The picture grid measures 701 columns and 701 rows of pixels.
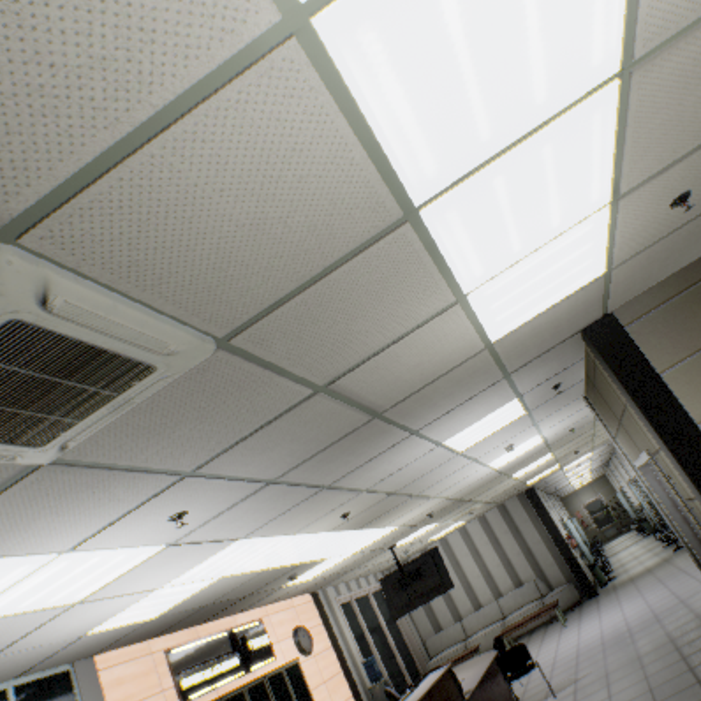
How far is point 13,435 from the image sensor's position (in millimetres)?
2364

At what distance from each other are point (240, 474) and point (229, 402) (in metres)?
1.17

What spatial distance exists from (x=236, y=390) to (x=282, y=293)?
767mm

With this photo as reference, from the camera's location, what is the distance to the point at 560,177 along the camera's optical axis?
2.58 metres

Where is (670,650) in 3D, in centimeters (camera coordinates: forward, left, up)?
(675, -413, -387)

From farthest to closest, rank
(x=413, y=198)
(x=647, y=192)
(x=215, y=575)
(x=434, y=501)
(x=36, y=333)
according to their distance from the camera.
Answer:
(x=434, y=501)
(x=215, y=575)
(x=647, y=192)
(x=413, y=198)
(x=36, y=333)

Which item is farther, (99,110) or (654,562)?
(654,562)

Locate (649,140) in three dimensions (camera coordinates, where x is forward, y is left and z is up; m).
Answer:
(2.63, -1.47, 1.03)

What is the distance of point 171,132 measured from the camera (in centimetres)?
159

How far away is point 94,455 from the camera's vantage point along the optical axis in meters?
2.90

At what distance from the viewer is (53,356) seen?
2.06 m

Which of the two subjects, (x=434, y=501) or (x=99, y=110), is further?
(x=434, y=501)

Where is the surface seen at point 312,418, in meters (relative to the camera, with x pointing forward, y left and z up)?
(3.76, 0.23, -0.45)

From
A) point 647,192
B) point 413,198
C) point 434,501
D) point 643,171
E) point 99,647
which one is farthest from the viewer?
point 434,501

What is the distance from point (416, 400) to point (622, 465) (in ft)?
61.9

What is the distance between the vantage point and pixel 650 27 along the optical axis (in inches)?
78.2

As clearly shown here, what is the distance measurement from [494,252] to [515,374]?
2385mm

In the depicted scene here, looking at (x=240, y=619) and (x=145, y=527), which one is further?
(x=240, y=619)

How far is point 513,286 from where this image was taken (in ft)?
11.1

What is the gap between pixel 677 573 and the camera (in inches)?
439

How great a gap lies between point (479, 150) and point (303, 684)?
9569 mm

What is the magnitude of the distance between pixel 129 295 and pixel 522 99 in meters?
1.56

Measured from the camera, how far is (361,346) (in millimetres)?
3171
